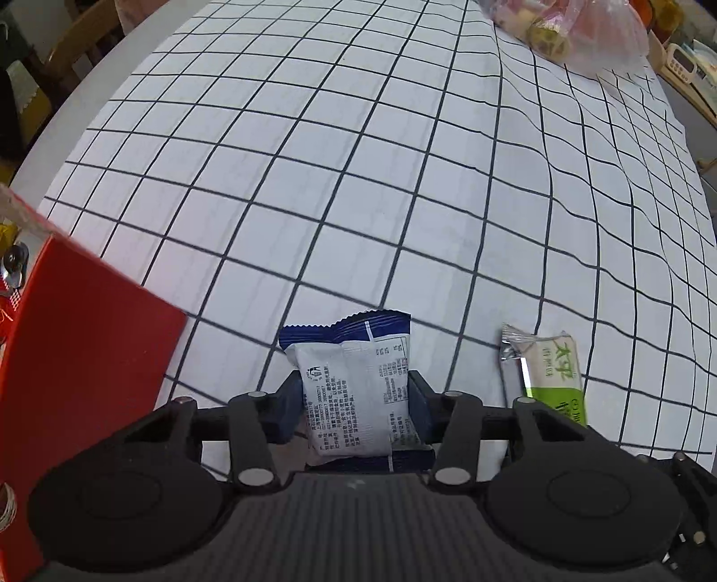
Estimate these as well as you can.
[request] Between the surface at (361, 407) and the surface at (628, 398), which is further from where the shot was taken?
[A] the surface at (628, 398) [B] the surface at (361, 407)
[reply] A
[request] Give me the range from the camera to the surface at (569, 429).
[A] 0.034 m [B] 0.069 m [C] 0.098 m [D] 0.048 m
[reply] B
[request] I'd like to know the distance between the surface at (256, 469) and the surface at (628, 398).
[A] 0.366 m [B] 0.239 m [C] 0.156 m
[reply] B
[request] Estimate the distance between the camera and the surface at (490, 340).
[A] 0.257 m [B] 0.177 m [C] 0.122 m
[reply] B
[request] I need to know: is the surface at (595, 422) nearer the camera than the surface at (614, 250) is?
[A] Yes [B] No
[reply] A
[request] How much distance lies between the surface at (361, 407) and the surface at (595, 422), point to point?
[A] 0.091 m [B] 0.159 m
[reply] B
